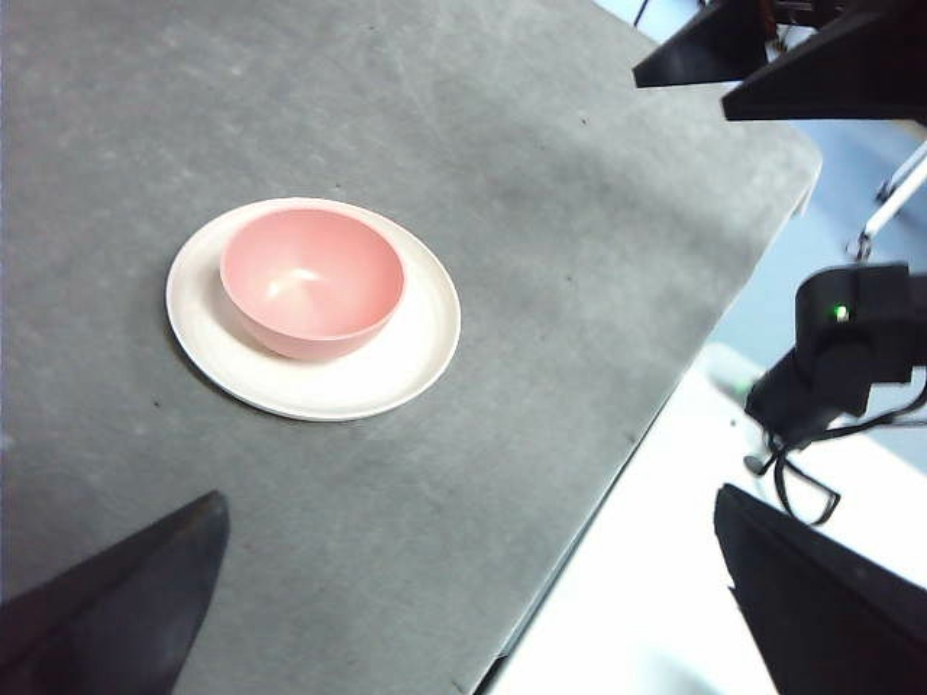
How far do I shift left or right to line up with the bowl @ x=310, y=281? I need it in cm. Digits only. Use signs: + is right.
-12.2
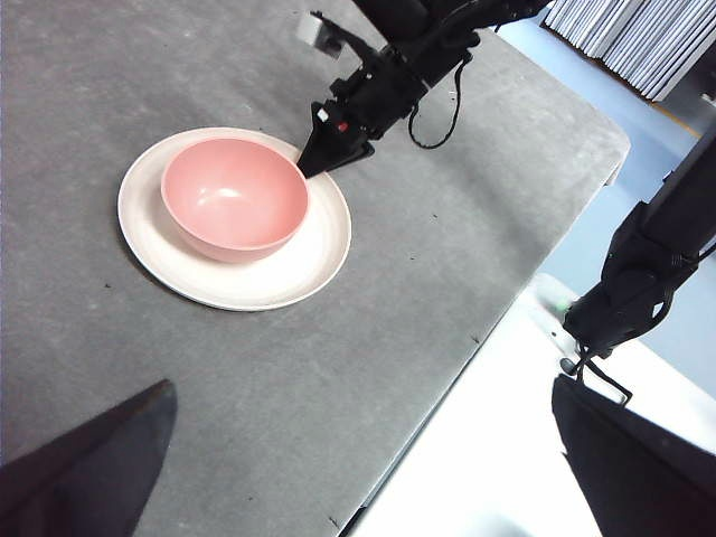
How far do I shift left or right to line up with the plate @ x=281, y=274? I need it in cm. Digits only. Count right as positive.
-7.7
